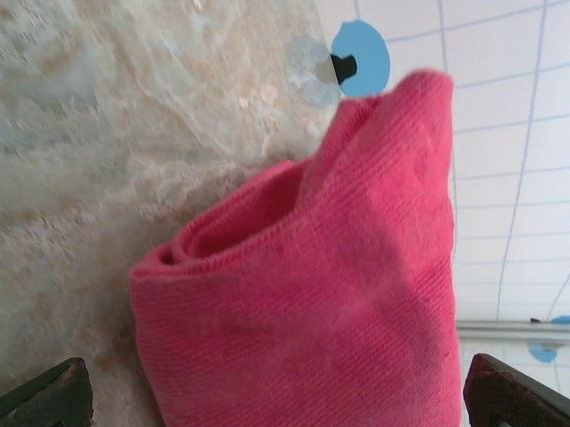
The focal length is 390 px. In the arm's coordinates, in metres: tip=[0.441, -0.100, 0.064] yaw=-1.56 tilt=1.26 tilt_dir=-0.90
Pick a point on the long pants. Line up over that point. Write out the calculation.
Long pants: pixel (304, 330)
Spot straight below the gripper: (203, 373)
Gap right in the picture ≈ 0.004 m
Gap up in the picture ≈ 0.012 m
Picture right, in the arm's axes = (cos(yaw), sin(yaw)) = (cos(-1.56), sin(-1.56)) = (0.011, -1.000)
Picture up, in the arm's axes = (-sin(yaw), cos(yaw)) = (1.000, 0.011)
Move = gap right × picture right + gap up × picture up = 0.004 × (0.011, -1.000) + 0.012 × (1.000, 0.011) = (0.012, -0.004) m
Goal = tip + move = (0.441, -0.100) + (0.012, -0.004) = (0.453, -0.104) m
Distance to move = √(0.012² + (-0.004)²) = 0.013 m
Lined up before the move (within 0.02 m)? 0.013 < 0.02, so yes
